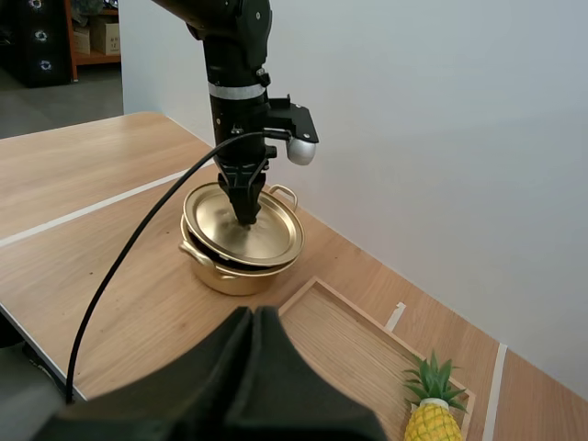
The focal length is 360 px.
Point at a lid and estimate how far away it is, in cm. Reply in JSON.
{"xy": [270, 243], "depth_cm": 47.9}
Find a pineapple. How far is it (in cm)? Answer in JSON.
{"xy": [432, 423], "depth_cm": 35.8}
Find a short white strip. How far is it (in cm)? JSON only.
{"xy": [499, 367], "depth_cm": 52.6}
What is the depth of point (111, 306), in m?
0.42
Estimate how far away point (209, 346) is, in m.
0.08
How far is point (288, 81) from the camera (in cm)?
58.8
